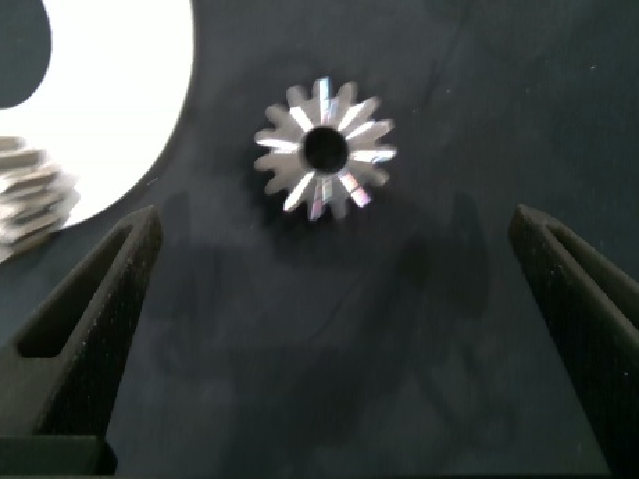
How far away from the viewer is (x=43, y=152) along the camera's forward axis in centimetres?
15.0

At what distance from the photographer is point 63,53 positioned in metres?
0.14

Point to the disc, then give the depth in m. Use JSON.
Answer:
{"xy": [122, 74], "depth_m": 0.145}

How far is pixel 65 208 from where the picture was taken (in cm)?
15.5

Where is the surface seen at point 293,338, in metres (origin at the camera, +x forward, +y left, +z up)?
(0.179, 0.010, -0.039)

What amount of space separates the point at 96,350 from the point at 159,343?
0.320 feet

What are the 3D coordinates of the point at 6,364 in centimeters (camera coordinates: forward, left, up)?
(7.2, 5.3, -2.1)

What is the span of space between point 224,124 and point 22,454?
121 mm

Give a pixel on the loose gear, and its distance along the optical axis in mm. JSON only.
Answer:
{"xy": [325, 147], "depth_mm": 141}

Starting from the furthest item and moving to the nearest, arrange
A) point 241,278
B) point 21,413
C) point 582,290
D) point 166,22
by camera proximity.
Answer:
point 241,278 > point 166,22 > point 582,290 > point 21,413

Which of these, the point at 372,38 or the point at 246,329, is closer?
the point at 372,38

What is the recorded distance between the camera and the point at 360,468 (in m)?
0.20

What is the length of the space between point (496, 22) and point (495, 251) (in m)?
0.08

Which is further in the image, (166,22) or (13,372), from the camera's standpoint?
(166,22)

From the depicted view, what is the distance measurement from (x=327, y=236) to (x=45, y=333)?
10.4 cm

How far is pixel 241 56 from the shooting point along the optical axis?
151 millimetres

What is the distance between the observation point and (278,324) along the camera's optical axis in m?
0.18

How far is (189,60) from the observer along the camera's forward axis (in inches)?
5.71

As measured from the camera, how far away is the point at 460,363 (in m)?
0.18
